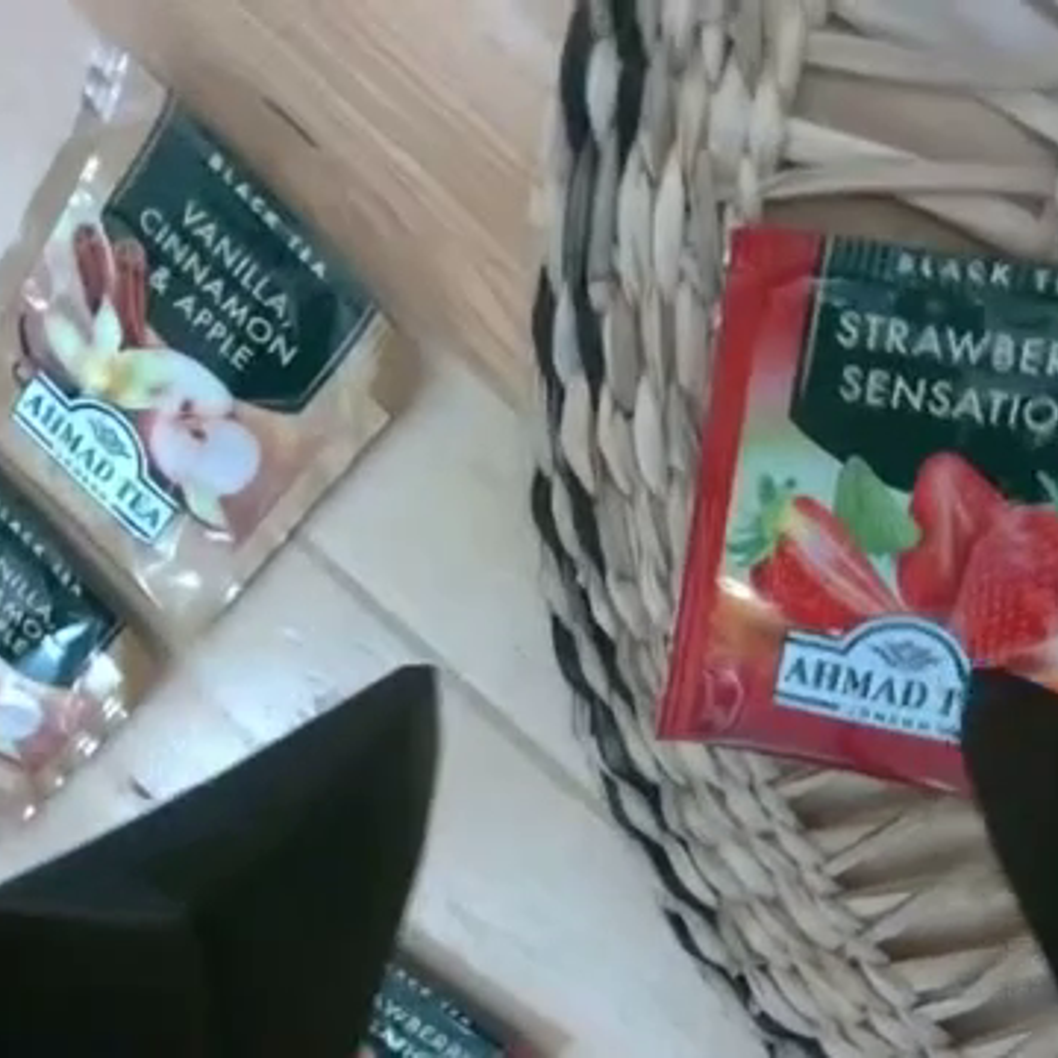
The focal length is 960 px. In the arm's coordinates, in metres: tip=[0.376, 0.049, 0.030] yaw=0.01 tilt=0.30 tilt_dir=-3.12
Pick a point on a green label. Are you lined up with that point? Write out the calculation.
Green label: pixel (24, 603)
Going straight down, the gripper lands at: (757, 574)
Error right in the image: about -0.139 m
Error up in the image: about -0.022 m
Image right, in the arm's axes = (cos(yaw), sin(yaw)) = (cos(0.01), sin(0.01)) = (1.000, 0.010)
Image up, in the arm's axes = (-sin(yaw), cos(yaw)) = (-0.010, 1.000)
Move = error right * image right + error up * image up = -0.139 * (1.000, 0.010) + (-0.022) * (-0.010, 1.000) = (-0.139, -0.023) m
Goal = tip + move = (0.376, 0.049) + (-0.139, -0.023) = (0.237, 0.026) m
Distance to move = sqrt((-0.139)^2 + (-0.023)^2) = 0.141 m
Lined up (within 0.02 m)? 0.141 >= 0.02, so no
